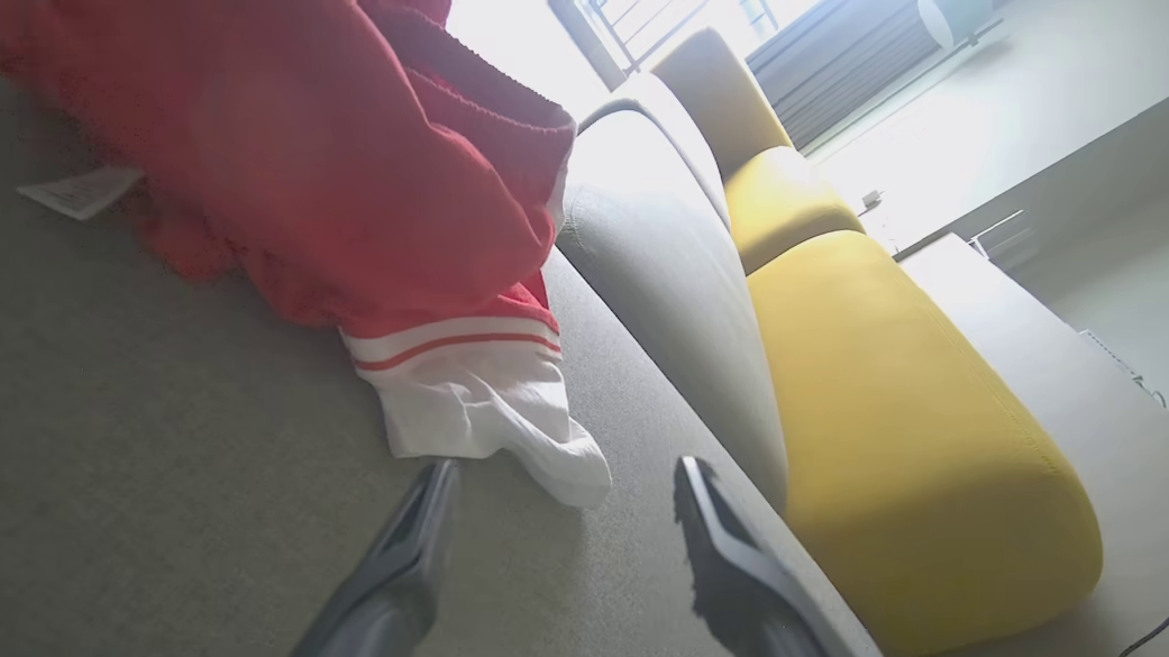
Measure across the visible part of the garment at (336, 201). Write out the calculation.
Physical size: about 11.9 cm
Edges: (260, 292), (466, 46)
Apparent size = sqrt((466 - 260)^2 + (292 - 46)^2) = 321 px
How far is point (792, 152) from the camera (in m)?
2.19
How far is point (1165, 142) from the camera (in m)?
1.43
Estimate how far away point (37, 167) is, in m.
0.17
